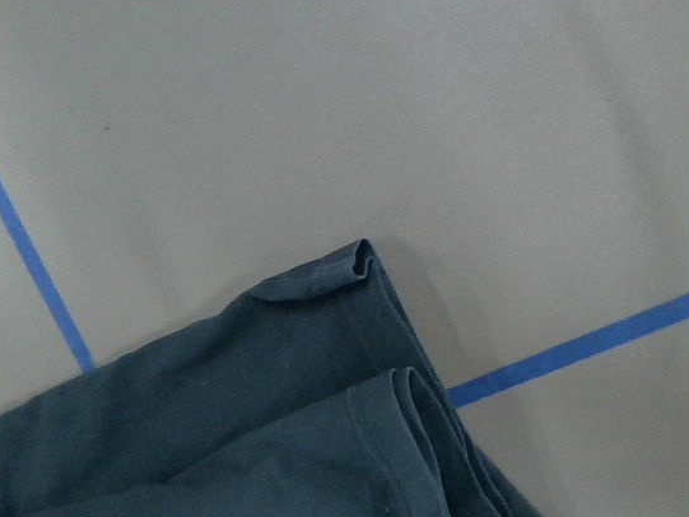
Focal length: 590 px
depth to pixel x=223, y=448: 0.28 m
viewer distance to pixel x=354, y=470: 0.25 m
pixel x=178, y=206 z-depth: 0.28 m
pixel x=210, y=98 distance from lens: 0.27 m
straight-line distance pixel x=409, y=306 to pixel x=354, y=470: 0.07 m
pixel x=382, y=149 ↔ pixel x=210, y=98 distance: 0.08 m
